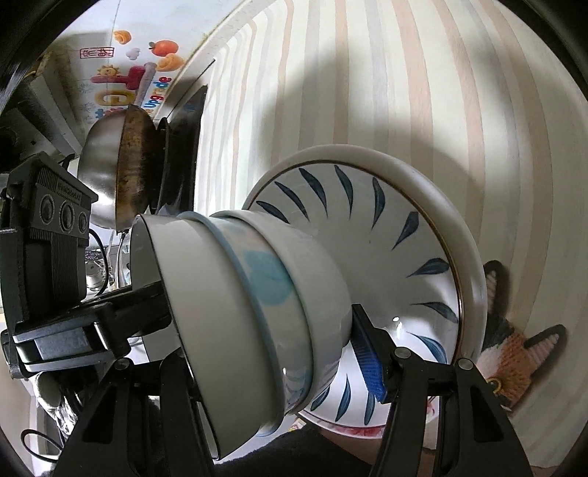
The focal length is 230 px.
From the viewpoint of this photo, pixel 207,61 is 317 mm away.
In this image, the depth of pixel 365,411 is roughly 115 mm.
Pixel 259,187 has a depth from the camera of 157 mm.
The segment joining pixel 471,198 and pixel 333,304 has a length of 97 mm.
